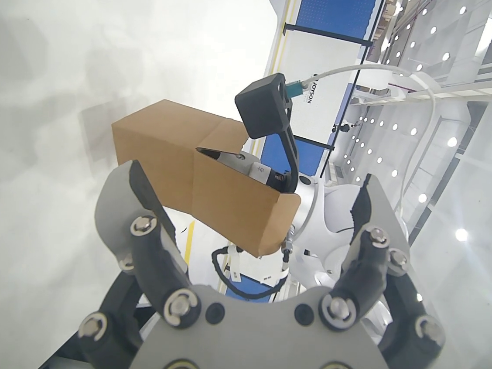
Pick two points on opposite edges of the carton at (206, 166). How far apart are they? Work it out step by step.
Actual span ~ 17.5 cm
Edge pixels: (122, 118), (293, 215)
Span in the image = sqrt((293 - 122)**2 + (215 - 118)**2) = 197 px
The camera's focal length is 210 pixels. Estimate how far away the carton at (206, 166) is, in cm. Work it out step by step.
Distance from the camera = focal length * actual span / span in the image = 210 * 17.5 / 197 = 18.7 cm
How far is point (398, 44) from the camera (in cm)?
571.6
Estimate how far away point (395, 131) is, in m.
6.371
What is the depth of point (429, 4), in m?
5.093
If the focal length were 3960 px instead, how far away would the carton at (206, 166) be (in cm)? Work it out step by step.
Distance from the camera = focal length * actual span / span in the image = 3960 * 17.5 / 197 = 351.8 cm
